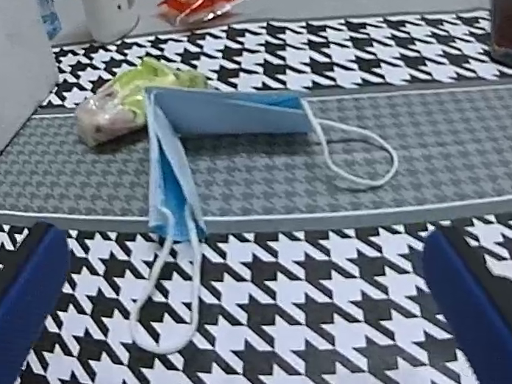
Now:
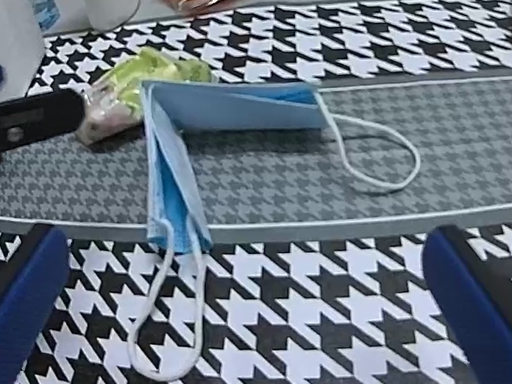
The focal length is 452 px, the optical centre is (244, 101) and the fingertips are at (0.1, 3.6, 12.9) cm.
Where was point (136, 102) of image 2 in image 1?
[138, 107]
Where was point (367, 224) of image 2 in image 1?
[348, 217]
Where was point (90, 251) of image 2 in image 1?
[95, 240]
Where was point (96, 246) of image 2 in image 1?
[100, 236]
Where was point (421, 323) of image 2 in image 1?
[397, 302]
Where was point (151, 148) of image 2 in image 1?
[153, 147]
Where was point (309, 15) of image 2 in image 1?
[298, 31]
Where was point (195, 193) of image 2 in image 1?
[192, 189]
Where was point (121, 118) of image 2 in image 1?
[123, 122]
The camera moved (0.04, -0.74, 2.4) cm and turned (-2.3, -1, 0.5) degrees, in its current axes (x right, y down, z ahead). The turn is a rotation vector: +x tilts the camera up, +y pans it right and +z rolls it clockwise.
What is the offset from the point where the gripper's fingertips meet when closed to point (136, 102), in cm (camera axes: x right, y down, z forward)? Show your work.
Match in image 1: (138, 107)
Lens distortion: small
Without the rotation = (138, 107) rotated by (2.3, 1, -0.5) degrees = (146, 90)
Parallax in y = 90 - 102 = -12 px
Pixels from centre = 90 - 101 = -11 px
Depth = (focal length * move down - pixels from centre * move ahead) / parallax = (452 * (-0.74) - (-11) * 2.4) / (-12) = (-334.48 - (-26.4)) / (-12) = -308.08 / (-12) = 25.7 cm
Right of the camera ≈ -6.3 cm
Down from the camera ≈ 0.1 cm
From the fingertips = (right, down, depth) - fingertips = (-6.3, 0.1, 25.7) - (0.1, 3.6, 12.9) = (-6.4, -3.5, 12.8) cm
Between the fingers? no
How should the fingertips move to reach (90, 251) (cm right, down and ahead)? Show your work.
Match in image 1: (95, 240)
Lens distortion: large, but it has little effect on this depth
Without the rotation = (95, 240) rotated by (2.3, 1, -0.5) degrees = (106, 221)
Parallax in y = 221 - 251 = -30 px
Pixels from centre = 221 - 101 = 120 px
Depth = (focal length * move down - pixels from centre * move ahead) / parallax = (452 * (-0.74) - 120 * 2.4) / (-30) = (-334.48 - 288) / (-30) = -622.48 / (-30) = 20.7 cm
Right of the camera ≈ -7.7 cm
Down from the camera ≈ 7.5 cm
From the fingertips = (right, down, depth) - fingertips = (-7.7, 7.5, 20.7) - (0.1, 3.6, 12.9) = (-7.8, 3.9, 7.8) cm
Between the fingers? no
